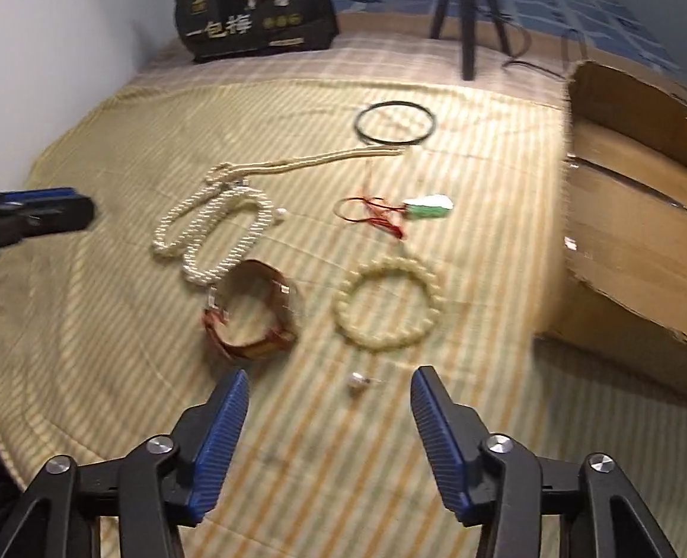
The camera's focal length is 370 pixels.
From the surface at (633,392) to the surface at (370,509) it is 159 mm.
From the surface at (483,67) to the surface at (566,445) it is 391 mm.
From the surface at (366,23) to the surface at (404,289) it is 473 mm.
Looking at the surface at (422,99) and the surface at (633,392), the camera sits closer to the surface at (633,392).
The image puts the surface at (483,67) at a depth of 352 mm.
Relative to the camera, the surface at (366,23) sits at a depth of 463 mm.
